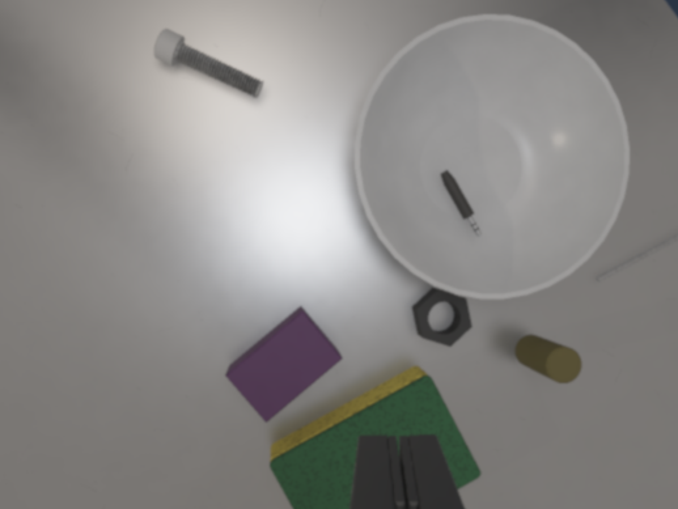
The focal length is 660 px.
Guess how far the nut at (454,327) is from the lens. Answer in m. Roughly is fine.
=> Approximately 0.41 m
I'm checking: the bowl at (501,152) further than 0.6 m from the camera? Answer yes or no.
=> No
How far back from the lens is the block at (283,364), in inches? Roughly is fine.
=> Approximately 15 in
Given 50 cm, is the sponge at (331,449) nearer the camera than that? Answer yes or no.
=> Yes
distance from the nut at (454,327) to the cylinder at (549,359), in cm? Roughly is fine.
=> Approximately 6 cm
